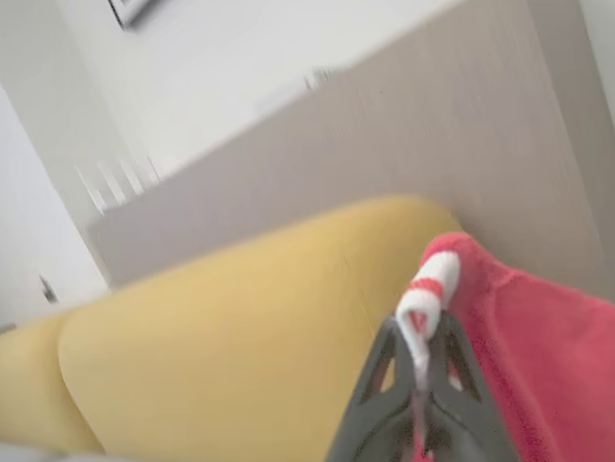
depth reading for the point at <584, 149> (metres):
0.67
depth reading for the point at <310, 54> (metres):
1.23
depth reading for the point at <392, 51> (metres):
0.78
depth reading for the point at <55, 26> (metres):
1.85
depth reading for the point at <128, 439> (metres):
1.23
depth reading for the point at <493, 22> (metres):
0.66
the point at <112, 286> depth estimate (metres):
1.74
